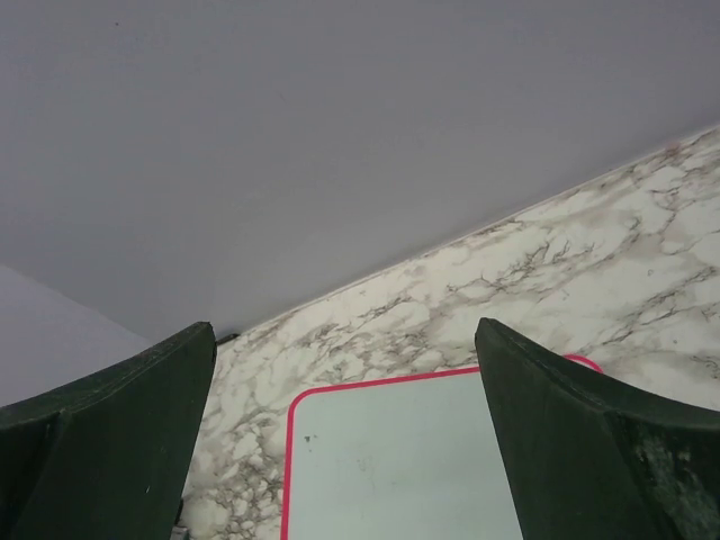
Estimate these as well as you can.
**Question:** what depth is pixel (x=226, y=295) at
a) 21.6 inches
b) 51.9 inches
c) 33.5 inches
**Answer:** c

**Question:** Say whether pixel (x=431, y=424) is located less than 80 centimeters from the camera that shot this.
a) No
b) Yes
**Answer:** b

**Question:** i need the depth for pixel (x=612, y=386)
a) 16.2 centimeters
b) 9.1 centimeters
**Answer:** b

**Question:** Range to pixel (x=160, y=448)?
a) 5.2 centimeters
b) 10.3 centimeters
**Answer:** b

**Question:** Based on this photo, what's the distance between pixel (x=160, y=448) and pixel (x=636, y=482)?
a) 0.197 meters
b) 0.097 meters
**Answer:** b

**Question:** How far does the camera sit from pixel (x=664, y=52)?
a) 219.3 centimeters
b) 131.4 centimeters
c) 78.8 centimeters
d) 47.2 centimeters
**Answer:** d

